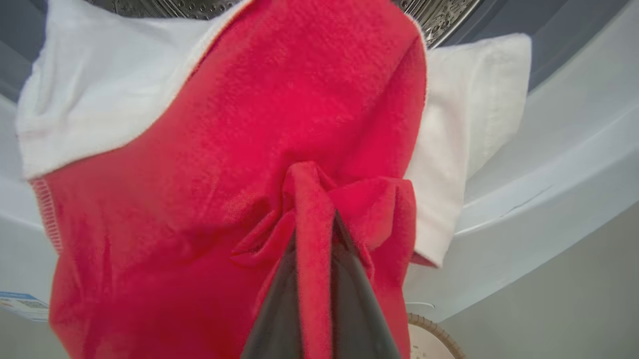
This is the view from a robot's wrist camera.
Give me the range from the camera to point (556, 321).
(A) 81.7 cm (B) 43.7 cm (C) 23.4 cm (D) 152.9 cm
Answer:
B
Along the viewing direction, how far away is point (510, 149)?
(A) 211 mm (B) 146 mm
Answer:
B
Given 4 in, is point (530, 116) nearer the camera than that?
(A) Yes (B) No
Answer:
B
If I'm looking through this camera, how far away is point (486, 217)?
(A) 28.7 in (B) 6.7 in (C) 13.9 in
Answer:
B
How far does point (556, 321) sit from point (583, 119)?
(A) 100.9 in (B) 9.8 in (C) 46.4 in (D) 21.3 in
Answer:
D
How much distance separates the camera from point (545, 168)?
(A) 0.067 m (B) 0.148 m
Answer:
B
